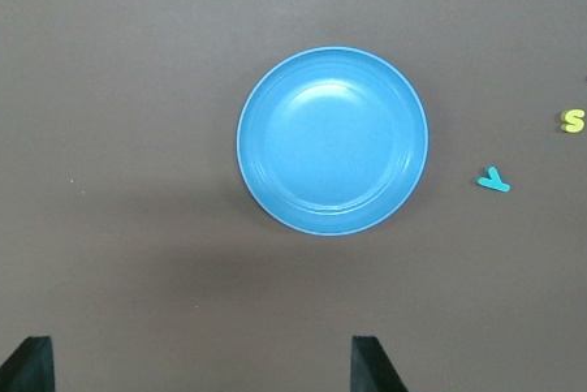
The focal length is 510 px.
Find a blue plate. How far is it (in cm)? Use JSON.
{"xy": [331, 128], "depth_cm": 53.9}
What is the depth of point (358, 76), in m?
0.528
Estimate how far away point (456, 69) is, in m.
0.531
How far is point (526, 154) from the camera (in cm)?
54.0
